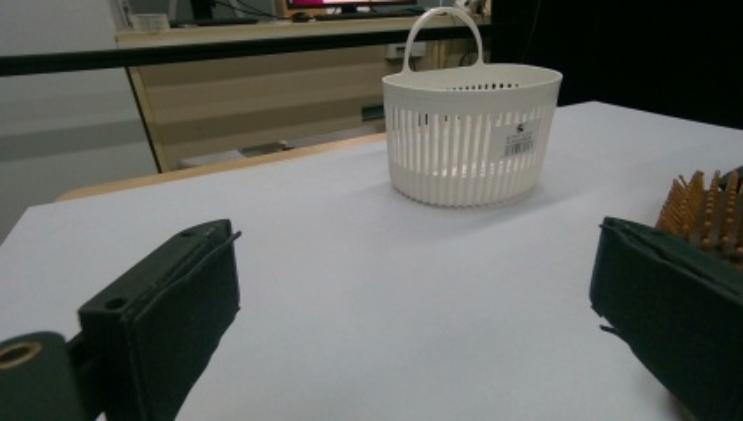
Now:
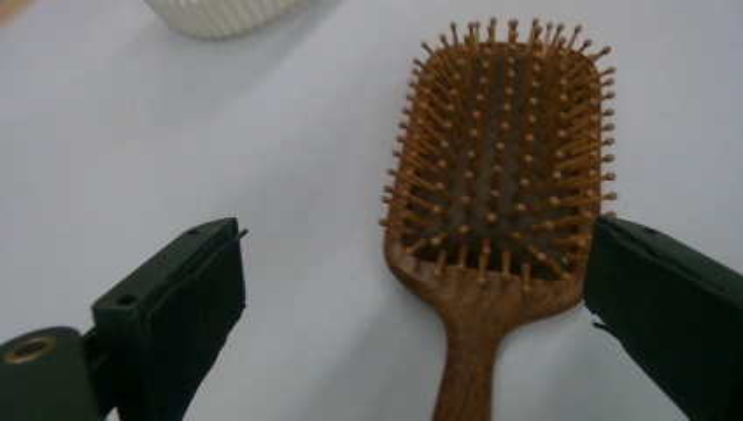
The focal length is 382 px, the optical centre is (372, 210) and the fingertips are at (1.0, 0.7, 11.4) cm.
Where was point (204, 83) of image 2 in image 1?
[414, 225]
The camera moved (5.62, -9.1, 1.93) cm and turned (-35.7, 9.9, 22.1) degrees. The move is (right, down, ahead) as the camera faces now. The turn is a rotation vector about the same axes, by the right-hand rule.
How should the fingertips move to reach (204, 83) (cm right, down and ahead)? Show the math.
Match in image 1: (414, 225)
Lens distortion: small
Without the rotation = (414, 225) rotated by (35.7, -9.9, -22.1) degrees = (299, -43)
Disparity in y = -43 - 83 = -126 px
Pixels from centre = -43 - 210 = -253 px
Depth = (focal length · move down - pixels from centre · move ahead) / disparity = (382 · (-9.1) - (-253) · 1.93) / (-126) = (-3476.2 - (-488.29)) / (-126) = -2987.91 / (-126) = 23.7 cm
Right of the camera = (x - centre x) · depth / focal length = (204 - 372) · 23.7 / 382 = -10.4 cm
Down from the camera = (y - centre y) · depth / focal length = (83 - 210) · 23.7 / 382 = -7.9 cm
Offset = (right, down, depth) - fingertips = (-10.4, -7.9, 23.7) - (1.0, 0.7, 11.4) = (-11.4, -8.6, 12.3) cm
Between the fingers? no
